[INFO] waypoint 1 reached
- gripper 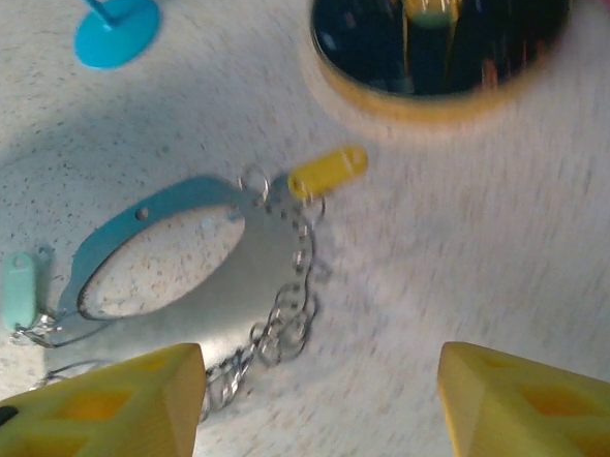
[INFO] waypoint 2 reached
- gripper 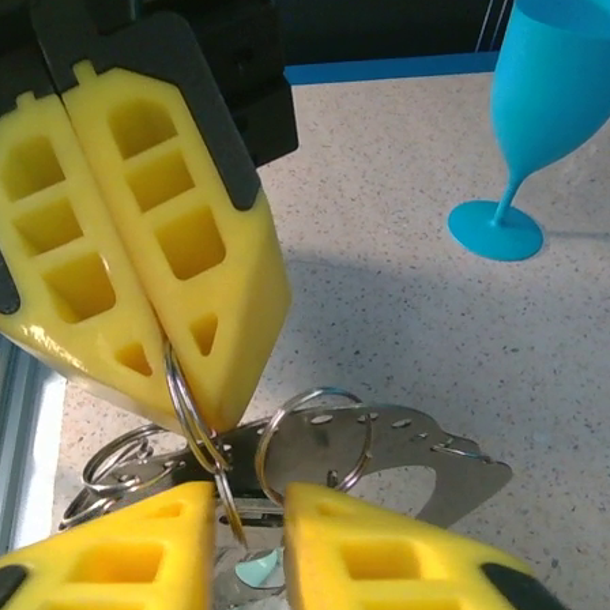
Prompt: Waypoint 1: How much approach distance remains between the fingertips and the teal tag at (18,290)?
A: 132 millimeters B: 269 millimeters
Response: A

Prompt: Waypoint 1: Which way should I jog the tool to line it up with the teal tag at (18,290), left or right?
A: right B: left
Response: B

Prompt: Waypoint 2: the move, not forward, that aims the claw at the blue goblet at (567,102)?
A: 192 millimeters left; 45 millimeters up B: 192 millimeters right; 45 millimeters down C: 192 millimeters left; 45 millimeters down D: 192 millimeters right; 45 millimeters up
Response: D

